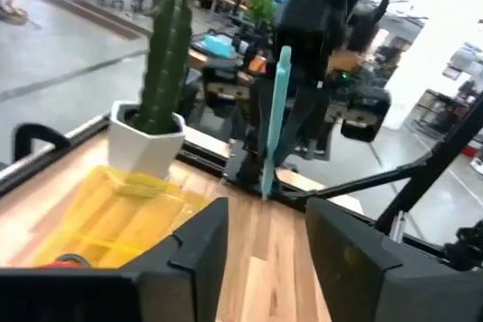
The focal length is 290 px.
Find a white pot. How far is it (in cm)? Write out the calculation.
Location: (141, 152)
Edges: (107, 132), (180, 146)
Apparent size = √((180 - 107)² + (146 - 132)²) = 74 px
Real size ≈ 12.6 cm
Depth = focal length × real size / apparent size = 290 × 12.6 / 74 = 49.4 cm
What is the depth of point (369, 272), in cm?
6.2
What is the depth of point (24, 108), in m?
2.043
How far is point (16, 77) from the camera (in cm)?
232.8
